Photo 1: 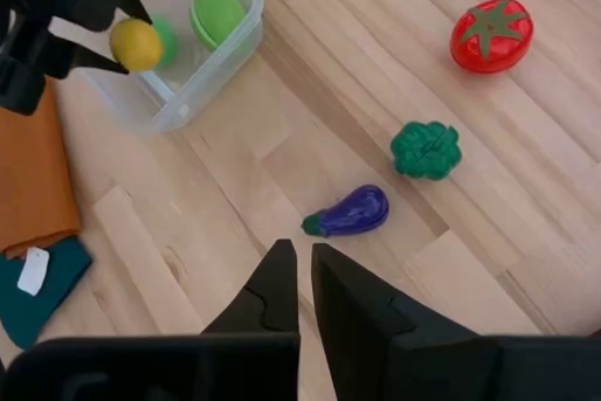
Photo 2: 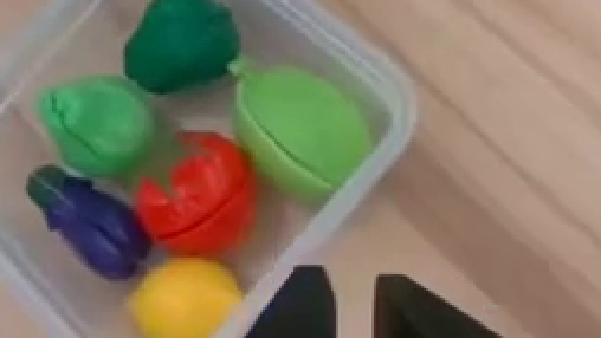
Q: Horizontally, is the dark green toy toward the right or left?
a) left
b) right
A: a
